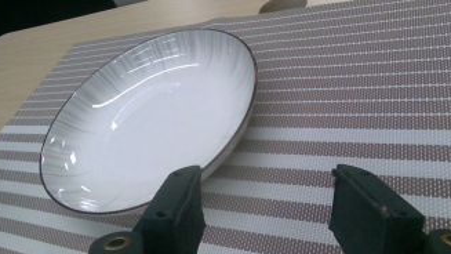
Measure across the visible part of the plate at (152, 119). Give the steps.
Actual size ≈ 17.6 cm
Opposite edges: (40, 171), (256, 72)
Apparent size = √((256 − 40)² + (171 − 72)²) = 238 px
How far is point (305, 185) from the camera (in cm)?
18.6
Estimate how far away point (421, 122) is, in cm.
18.6
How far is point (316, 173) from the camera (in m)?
0.188
